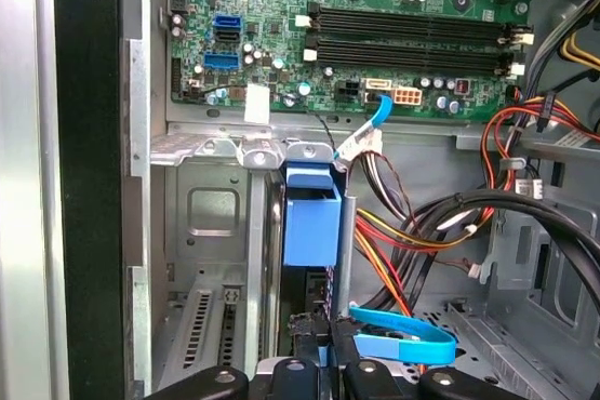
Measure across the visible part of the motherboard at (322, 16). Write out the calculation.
Actual span: about 24.7 cm
Edge pixels: (168, 13), (525, 20)
Apparent span = sqrt((525 - 168)^2 + (20 - 13)^2) = 357 px
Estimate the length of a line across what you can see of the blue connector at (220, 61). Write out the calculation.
Actual span: about 2.4 cm
Edge pixels: (203, 61), (239, 61)
Apparent span = 239 - 203 = 36 px
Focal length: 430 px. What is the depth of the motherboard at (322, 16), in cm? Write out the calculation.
Distance = focal length * actual span / apparent span = 430 * 24.7 / 357 = 29.8 cm
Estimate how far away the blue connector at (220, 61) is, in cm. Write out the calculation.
Distance = focal length * actual span / apparent span = 430 * 2.4 / 36 = 28.7 cm
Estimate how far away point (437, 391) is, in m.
0.100
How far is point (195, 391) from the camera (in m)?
0.099
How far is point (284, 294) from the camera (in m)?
0.174
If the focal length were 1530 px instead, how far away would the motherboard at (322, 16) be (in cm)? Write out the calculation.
Distance = focal length * actual span / apparent span = 1530 * 24.7 / 357 = 105.9 cm
